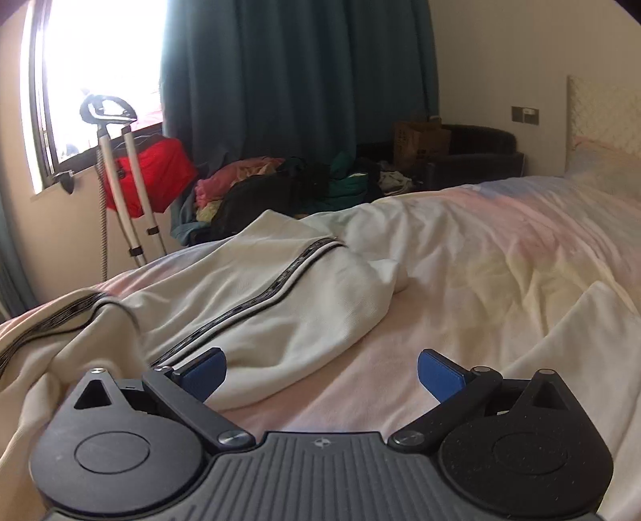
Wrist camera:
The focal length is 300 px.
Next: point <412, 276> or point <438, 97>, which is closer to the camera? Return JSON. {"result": "point <412, 276>"}
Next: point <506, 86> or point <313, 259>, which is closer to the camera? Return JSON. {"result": "point <313, 259>"}
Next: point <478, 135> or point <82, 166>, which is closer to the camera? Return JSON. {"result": "point <82, 166>"}
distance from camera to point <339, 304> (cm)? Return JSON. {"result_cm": 27.6}
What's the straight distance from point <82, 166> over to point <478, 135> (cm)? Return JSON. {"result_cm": 202.6}
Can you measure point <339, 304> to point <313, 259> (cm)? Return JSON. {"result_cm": 6.6}
